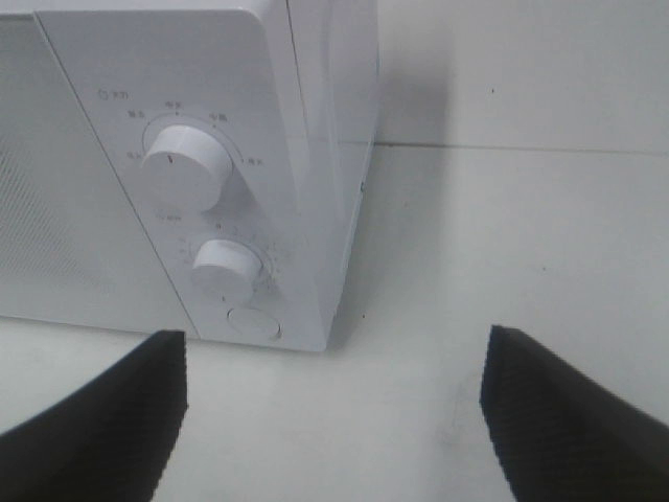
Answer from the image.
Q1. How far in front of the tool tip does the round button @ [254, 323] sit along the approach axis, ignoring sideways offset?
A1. 21.0 cm.

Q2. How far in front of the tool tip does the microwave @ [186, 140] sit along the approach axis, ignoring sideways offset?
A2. 13.4 cm.

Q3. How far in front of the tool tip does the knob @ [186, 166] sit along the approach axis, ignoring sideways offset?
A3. 13.3 cm.

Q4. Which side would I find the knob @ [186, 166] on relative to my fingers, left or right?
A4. Left.

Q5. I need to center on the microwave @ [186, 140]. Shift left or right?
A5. Left.

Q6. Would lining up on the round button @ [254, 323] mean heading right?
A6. No.

